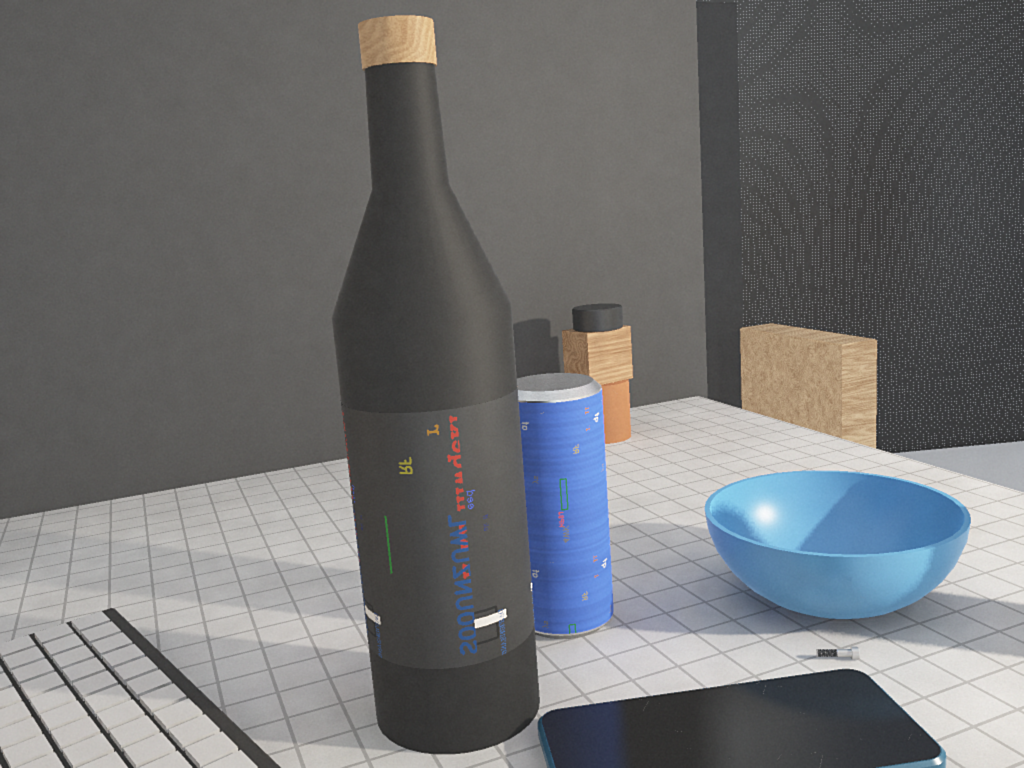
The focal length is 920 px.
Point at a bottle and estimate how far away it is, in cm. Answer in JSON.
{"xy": [432, 431], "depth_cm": 36.2}
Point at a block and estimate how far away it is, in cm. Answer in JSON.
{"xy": [599, 354], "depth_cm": 83.1}
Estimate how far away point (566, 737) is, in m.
0.382
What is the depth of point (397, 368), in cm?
35.7
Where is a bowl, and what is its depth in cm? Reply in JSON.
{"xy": [837, 528], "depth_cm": 55.5}
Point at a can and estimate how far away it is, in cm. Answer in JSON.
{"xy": [566, 503], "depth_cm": 46.4}
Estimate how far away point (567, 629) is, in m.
0.478
